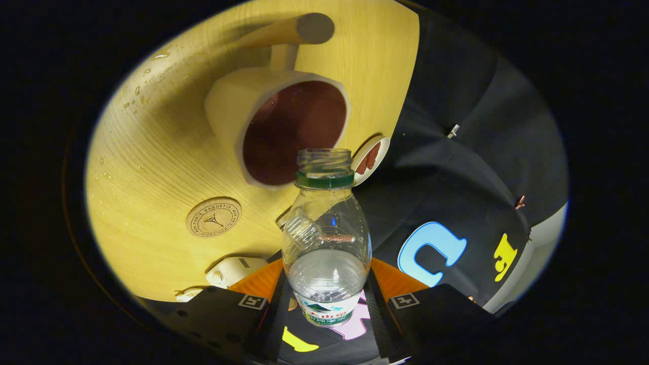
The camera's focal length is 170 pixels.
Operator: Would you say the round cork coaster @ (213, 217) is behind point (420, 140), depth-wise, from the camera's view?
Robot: nope
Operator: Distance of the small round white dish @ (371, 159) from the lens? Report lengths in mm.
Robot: 531
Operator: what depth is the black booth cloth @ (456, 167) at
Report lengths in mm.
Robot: 677
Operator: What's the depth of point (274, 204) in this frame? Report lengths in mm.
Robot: 341
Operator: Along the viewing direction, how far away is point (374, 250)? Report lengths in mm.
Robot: 550
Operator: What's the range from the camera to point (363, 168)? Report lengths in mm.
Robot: 541
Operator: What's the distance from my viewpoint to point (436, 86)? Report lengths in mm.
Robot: 519
